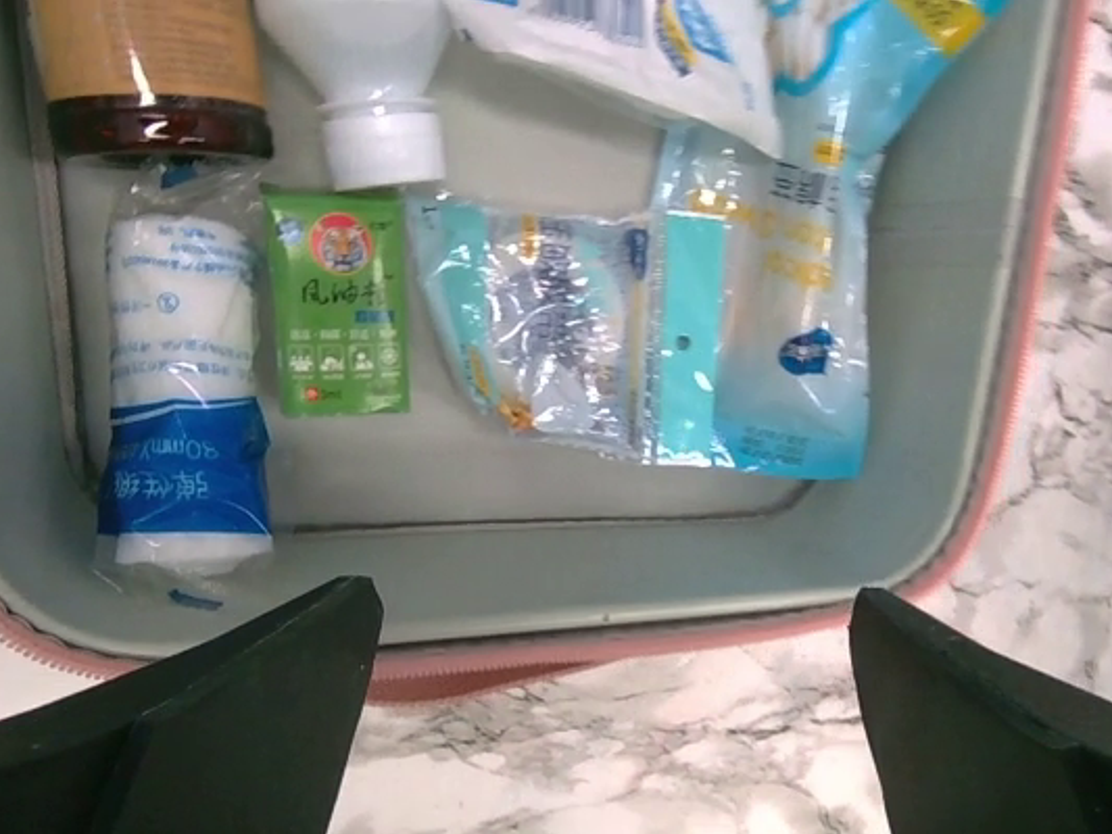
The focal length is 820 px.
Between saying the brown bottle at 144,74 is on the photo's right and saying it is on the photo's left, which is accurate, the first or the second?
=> The second
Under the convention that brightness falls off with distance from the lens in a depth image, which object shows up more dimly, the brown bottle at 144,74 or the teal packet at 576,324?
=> The teal packet
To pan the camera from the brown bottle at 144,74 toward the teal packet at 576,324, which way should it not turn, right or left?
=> Left
